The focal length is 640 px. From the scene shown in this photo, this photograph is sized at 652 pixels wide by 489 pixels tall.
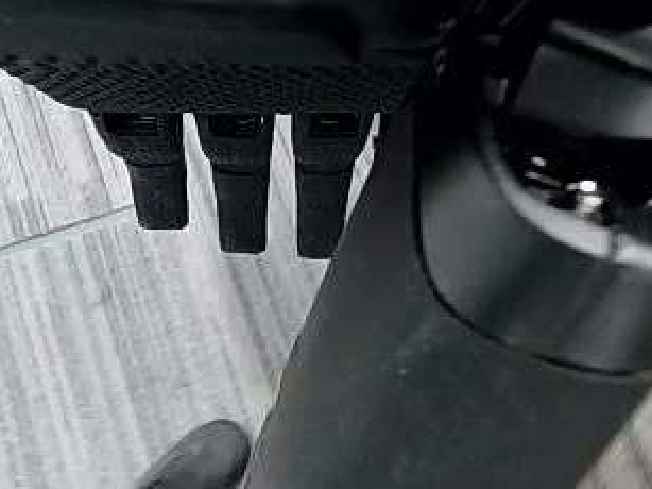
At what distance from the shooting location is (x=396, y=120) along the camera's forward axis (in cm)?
7.3

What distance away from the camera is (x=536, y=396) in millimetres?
63

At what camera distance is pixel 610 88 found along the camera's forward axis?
0.186 ft

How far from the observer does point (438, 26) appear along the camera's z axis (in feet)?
0.189

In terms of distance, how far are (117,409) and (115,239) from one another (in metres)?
0.158

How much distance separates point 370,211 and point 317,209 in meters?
0.084

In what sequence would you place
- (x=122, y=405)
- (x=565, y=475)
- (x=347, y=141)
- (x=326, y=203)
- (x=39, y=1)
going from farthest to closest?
(x=122, y=405), (x=326, y=203), (x=347, y=141), (x=565, y=475), (x=39, y=1)

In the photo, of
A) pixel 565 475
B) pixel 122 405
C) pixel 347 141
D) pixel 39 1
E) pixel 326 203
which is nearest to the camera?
pixel 39 1

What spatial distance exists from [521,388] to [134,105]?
0.207ft

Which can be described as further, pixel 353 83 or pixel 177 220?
pixel 177 220

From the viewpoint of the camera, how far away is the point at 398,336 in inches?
2.68

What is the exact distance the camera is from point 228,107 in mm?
88

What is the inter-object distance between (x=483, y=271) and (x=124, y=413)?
0.570 metres

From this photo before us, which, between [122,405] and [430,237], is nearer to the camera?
[430,237]

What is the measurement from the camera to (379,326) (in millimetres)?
70

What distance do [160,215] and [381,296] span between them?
0.111 m

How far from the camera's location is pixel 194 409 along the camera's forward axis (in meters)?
0.578

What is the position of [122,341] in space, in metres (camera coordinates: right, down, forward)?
(-0.188, 0.089, 0.590)

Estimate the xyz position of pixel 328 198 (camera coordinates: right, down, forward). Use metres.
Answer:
(0.000, -0.011, 0.151)

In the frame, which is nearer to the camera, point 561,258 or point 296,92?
point 561,258

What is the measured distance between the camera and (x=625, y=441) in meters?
0.583

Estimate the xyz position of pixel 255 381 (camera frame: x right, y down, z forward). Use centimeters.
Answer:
(-6.4, 12.4, 58.6)

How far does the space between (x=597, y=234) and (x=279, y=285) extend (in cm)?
55.8
